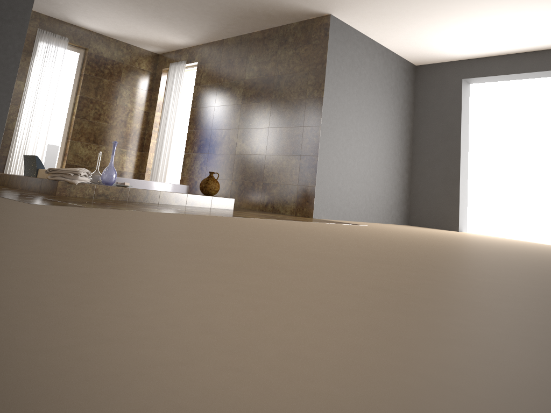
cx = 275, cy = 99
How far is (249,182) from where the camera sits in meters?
6.12

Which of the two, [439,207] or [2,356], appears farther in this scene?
[439,207]

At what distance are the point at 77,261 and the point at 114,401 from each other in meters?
0.64

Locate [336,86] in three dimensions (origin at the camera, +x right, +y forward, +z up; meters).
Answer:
(0.76, 5.82, 0.17)

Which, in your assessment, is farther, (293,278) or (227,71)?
(227,71)

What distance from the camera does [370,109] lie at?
6371mm

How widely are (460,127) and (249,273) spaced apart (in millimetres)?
6381

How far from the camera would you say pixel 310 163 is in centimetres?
551

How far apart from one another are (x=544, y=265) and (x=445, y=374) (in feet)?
6.44

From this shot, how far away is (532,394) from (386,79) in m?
6.45

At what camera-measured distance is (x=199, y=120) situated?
715cm

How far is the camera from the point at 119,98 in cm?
779

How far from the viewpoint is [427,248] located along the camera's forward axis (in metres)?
2.39

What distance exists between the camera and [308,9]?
18.9 ft

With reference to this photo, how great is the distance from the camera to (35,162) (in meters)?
4.54

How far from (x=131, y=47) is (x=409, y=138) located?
4.86 meters

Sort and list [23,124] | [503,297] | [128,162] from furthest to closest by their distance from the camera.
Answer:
[128,162] > [23,124] > [503,297]

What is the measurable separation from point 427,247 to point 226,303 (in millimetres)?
2029

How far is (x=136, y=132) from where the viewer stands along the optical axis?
798cm

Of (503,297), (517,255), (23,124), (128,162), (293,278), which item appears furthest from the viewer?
(128,162)

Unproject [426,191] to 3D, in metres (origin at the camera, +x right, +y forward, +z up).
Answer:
(2.24, 6.88, -1.36)

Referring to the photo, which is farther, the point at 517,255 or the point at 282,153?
the point at 282,153

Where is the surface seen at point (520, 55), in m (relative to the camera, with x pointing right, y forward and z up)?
(3.38, 6.43, 0.61)
